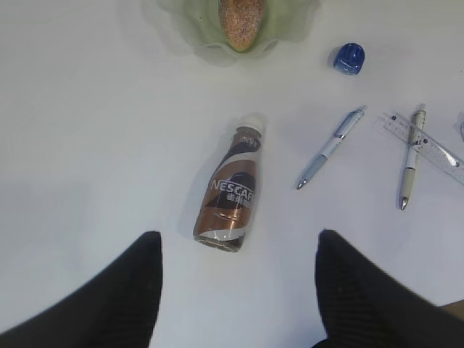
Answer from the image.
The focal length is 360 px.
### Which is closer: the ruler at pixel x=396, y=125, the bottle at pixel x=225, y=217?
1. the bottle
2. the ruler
1

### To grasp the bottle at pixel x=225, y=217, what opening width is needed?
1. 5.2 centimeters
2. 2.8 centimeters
1

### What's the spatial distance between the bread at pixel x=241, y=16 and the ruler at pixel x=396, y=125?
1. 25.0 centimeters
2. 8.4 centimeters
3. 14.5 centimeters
1

